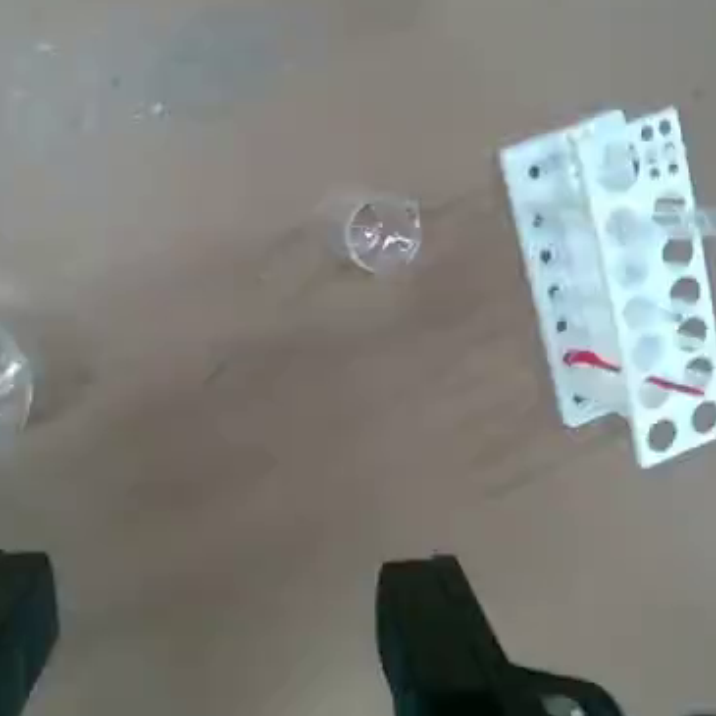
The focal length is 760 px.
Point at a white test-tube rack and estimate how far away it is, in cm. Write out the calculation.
Location: (620, 283)
Edge pixels: (537, 311), (705, 271)
Size in the image = √((705 − 537)² + (311 − 271)²) = 173 px
Physical size ≈ 11.8 cm
Depth = focal length × physical size ÷ size in the image = 760 × 11.8 ÷ 173 = 51.8 cm
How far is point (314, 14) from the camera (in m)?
0.494
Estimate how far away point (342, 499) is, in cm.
56.3
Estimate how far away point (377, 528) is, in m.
0.574
